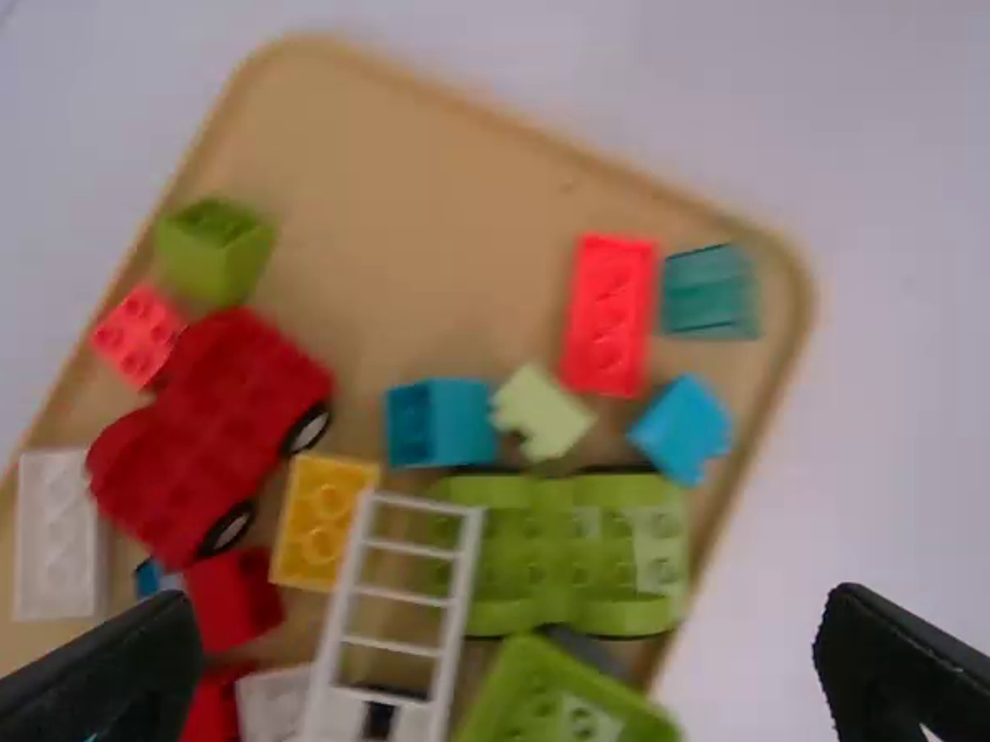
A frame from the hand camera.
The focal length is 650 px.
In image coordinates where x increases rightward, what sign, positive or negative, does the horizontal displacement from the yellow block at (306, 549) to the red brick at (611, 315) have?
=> Positive
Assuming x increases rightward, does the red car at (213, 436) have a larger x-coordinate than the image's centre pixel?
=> No
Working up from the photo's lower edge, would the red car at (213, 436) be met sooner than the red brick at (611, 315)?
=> Yes
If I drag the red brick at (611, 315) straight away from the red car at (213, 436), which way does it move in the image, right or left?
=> Right
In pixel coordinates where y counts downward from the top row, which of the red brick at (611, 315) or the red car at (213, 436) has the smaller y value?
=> The red brick
